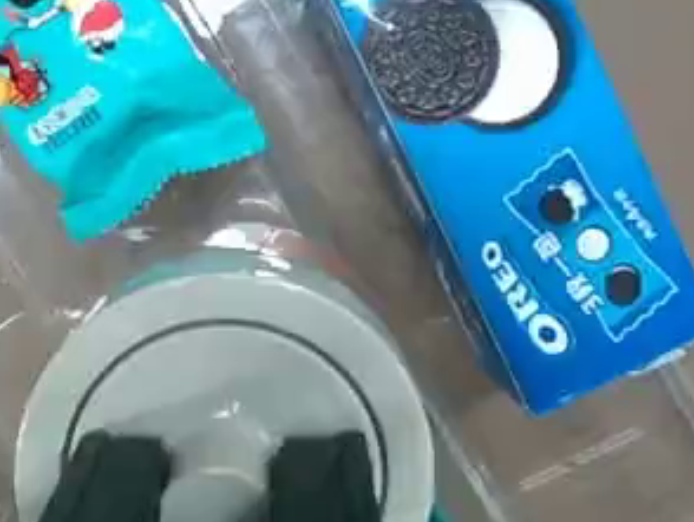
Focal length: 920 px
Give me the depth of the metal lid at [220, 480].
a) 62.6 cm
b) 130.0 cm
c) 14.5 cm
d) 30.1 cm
c
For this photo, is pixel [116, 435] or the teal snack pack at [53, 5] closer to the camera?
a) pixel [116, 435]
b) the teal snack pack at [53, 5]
a
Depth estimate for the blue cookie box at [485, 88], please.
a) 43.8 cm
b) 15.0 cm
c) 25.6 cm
c
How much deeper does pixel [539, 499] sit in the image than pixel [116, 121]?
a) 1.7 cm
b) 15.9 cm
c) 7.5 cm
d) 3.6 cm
b
